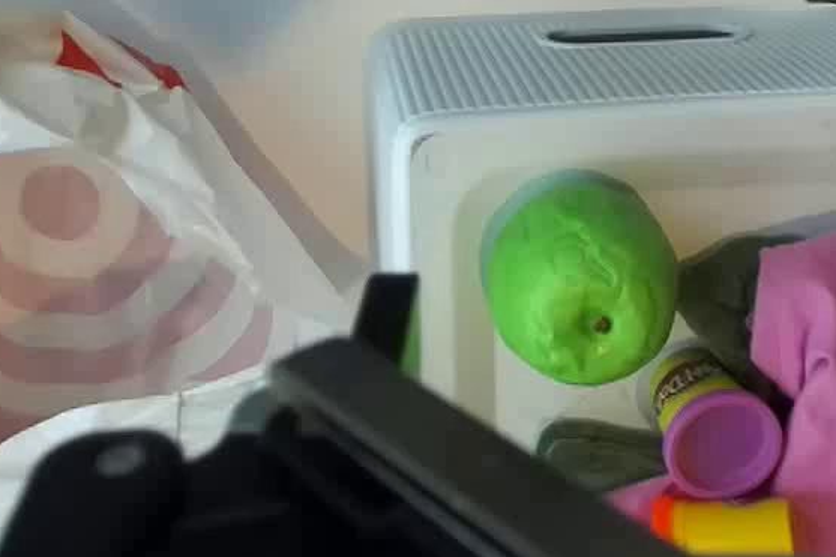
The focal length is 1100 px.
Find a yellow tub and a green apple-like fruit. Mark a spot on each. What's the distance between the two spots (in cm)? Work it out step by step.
Yellow tub: pixel (739, 529), depth ≈ 45.5 cm
Green apple-like fruit: pixel (581, 276), depth ≈ 41.7 cm
Difference across the image ≈ 12.8 cm
Depth difference = 45.5 − 41.7 = 3.8 cm
Distance = √(difference across the image² + depth difference²) = √(12.8² + 3.8²) = 13.4 cm
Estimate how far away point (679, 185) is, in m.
0.477
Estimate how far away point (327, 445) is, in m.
0.107
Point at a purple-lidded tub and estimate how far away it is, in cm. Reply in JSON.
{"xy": [721, 445], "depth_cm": 46.2}
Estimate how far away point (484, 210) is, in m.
0.465
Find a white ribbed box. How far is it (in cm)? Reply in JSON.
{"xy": [686, 66], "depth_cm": 50.4}
